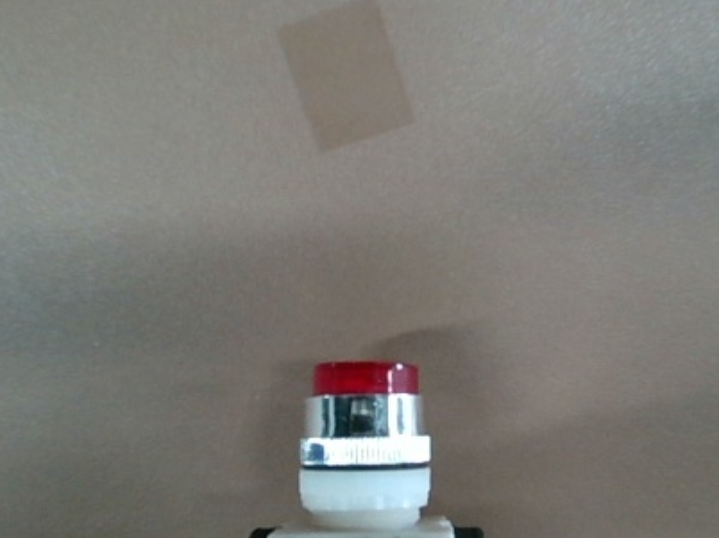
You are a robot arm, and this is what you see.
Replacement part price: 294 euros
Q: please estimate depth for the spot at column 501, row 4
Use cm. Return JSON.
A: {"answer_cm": 15.7}
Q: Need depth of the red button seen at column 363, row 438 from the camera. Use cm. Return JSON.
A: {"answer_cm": 14.7}
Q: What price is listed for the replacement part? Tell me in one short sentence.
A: The replacement part is listed at 294 euros.
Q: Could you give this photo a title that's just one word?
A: Button
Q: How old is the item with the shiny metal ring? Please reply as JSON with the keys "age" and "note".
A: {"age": null, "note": "The photo can't show how old it is."}
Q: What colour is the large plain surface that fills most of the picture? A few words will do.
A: Brownish tan
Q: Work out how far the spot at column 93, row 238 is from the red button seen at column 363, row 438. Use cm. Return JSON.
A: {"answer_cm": 7.9}
